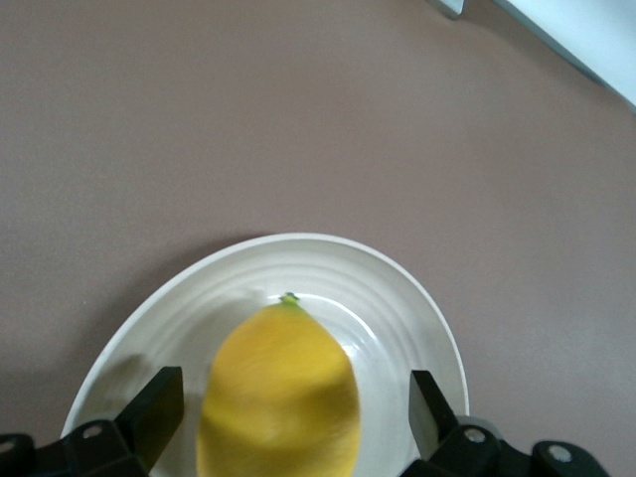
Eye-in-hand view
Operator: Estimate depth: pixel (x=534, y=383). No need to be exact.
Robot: Looks like 28 centimetres.
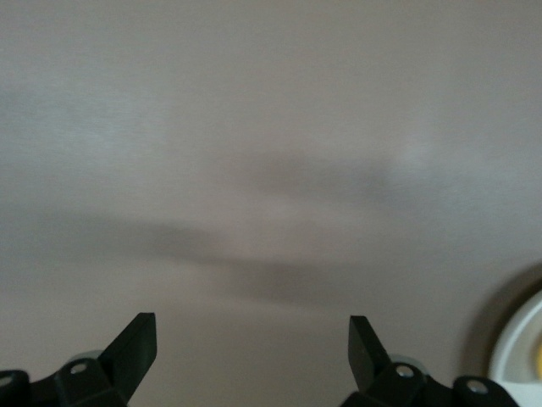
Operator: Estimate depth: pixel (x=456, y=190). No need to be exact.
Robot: Looks like 27 centimetres.
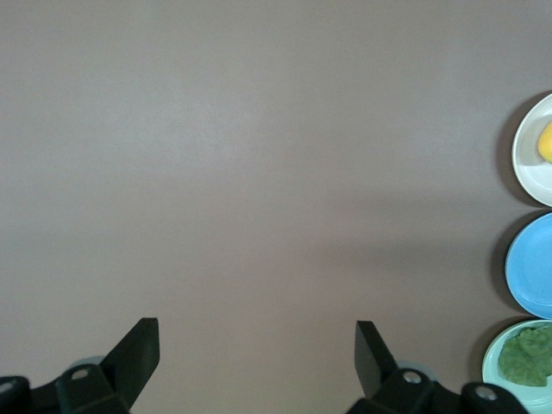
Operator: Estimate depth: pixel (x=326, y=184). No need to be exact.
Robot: Looks like 59 centimetres.
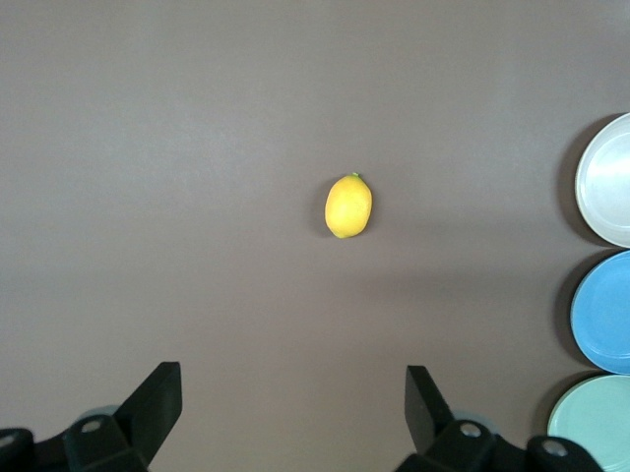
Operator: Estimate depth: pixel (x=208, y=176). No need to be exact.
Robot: Looks like 56 centimetres.
